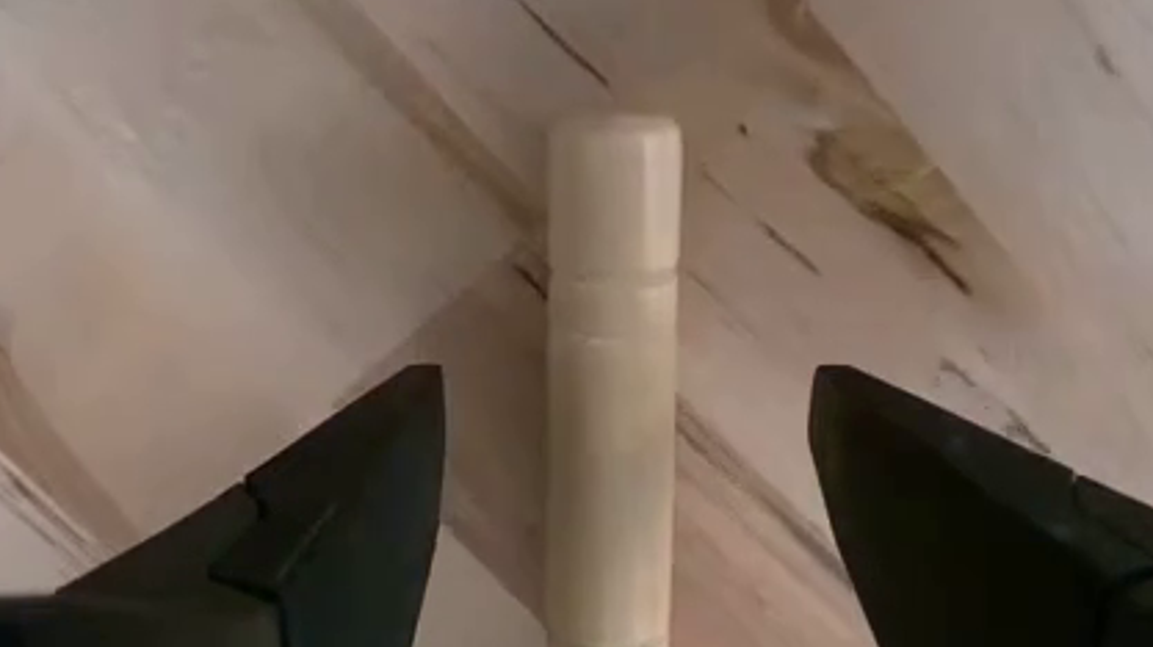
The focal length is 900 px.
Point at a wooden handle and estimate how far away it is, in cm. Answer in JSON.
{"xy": [612, 150], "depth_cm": 10.9}
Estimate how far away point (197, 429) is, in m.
0.136
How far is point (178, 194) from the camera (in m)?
0.127
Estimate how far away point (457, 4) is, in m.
0.119
